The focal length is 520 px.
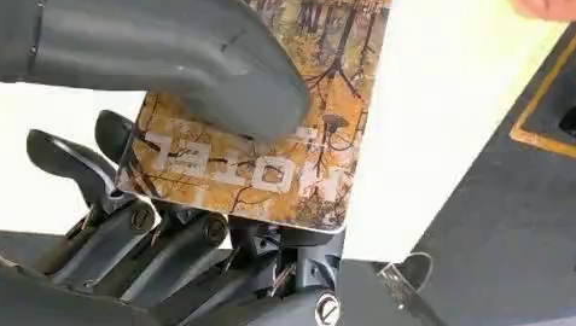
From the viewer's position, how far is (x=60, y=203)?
1.068ft

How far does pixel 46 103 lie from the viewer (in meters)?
0.289

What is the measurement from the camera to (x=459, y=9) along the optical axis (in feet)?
1.303

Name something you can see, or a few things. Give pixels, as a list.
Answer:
- brown hotel card (339, 60)

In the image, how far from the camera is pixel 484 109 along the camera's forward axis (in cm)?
47.6

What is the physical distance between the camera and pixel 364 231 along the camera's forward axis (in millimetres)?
493

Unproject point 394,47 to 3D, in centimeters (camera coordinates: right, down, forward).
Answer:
(7.8, -8.4, 38.7)

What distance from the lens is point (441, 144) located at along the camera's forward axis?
475 millimetres

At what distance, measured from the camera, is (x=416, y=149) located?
463 mm

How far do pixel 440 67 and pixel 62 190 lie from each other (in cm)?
29.4

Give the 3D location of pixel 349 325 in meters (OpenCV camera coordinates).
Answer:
(0.164, 0.435, 1.370)

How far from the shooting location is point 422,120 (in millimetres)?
444

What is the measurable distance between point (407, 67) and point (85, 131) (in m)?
0.237
